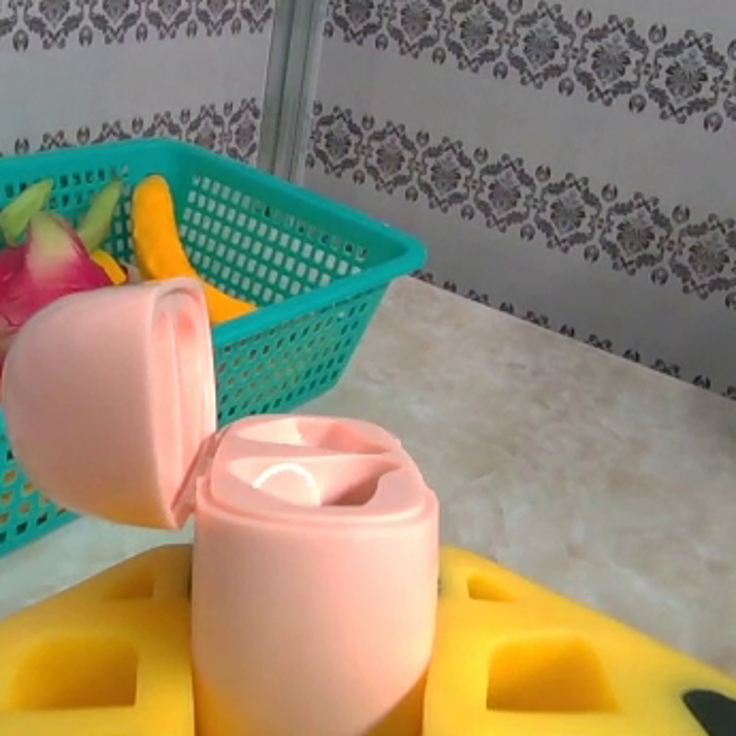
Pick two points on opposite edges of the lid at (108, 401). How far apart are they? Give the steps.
Physical span ≈ 2.1 cm
Endpoints: (100, 291), (117, 521)
Span in the image = √((117 − 100)² + (521 − 291)²) = 231 px
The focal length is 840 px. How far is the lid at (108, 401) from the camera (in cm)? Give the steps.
Depth = focal length × physical span / span in the image = 840 × 2.1 / 231 = 7.6 cm
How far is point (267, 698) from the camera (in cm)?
6.4
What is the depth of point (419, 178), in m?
0.80
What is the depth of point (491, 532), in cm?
44.6
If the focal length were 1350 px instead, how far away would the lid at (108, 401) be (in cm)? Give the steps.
Depth = focal length × physical span / span in the image = 1350 × 2.1 / 231 = 12.3 cm
